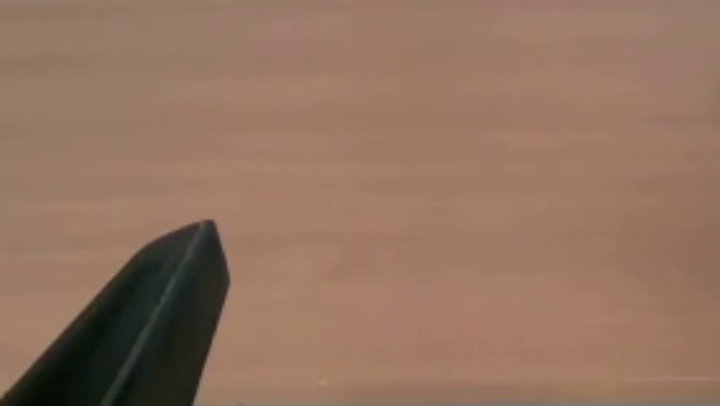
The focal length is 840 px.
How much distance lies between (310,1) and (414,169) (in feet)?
1.009

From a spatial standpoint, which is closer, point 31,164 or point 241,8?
point 31,164

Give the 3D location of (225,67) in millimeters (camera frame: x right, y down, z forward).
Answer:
(-104, -107, 697)

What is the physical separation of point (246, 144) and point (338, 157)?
0.068m

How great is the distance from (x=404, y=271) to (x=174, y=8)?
1.459ft

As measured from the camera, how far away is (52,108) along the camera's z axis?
2.163ft

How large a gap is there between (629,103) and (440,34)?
190mm

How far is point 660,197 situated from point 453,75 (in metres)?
0.215

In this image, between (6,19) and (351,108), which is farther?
(6,19)

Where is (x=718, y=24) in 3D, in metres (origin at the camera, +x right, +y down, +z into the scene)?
(0.316, -0.158, 0.707)

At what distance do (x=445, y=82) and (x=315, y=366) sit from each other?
1.003 feet

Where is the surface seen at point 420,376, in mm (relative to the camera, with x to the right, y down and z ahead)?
(30, 85, 397)

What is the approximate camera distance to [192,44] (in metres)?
0.738

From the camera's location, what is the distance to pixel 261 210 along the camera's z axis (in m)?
0.525

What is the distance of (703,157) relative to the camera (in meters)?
0.536

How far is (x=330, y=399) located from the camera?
1.313 feet

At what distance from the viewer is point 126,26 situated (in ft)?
2.549

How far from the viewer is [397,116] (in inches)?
24.05

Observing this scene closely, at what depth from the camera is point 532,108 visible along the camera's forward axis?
604mm

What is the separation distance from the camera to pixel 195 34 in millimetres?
753
